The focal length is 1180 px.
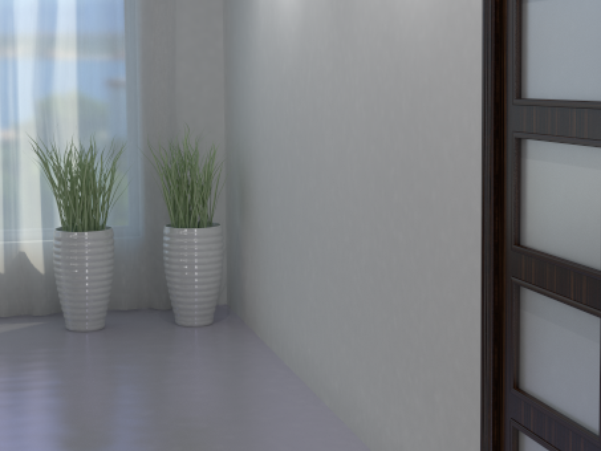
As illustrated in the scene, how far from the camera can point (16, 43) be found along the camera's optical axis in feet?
25.5

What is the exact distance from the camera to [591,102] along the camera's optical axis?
315 cm

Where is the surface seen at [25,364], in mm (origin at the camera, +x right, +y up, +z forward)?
(-1565, -789, 6664)

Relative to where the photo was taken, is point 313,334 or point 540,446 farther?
point 313,334

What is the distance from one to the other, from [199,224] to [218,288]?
17.7 inches

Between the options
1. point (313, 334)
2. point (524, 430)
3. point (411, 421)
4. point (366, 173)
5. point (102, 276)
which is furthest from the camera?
point (102, 276)

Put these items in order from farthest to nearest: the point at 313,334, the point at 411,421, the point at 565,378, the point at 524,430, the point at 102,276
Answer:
the point at 102,276 > the point at 313,334 > the point at 411,421 > the point at 524,430 > the point at 565,378

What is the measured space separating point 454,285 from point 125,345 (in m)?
3.43

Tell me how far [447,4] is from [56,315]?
4.73m

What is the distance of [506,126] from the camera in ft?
12.1

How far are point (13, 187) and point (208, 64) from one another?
1591mm

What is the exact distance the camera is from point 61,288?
24.5ft

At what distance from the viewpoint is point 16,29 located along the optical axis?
7.76 meters

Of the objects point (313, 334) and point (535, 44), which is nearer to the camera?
point (535, 44)

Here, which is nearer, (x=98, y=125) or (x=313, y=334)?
(x=313, y=334)

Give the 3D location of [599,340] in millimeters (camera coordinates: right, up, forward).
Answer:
(798, -306, 3221)

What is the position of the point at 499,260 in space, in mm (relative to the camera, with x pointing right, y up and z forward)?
(630, -110, 3790)

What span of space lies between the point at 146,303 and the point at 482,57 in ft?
16.0

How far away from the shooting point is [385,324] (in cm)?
489

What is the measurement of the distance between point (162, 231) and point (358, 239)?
10.3ft

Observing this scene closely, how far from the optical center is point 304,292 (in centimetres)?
619

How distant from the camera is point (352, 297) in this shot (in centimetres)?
534

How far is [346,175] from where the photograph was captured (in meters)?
5.34
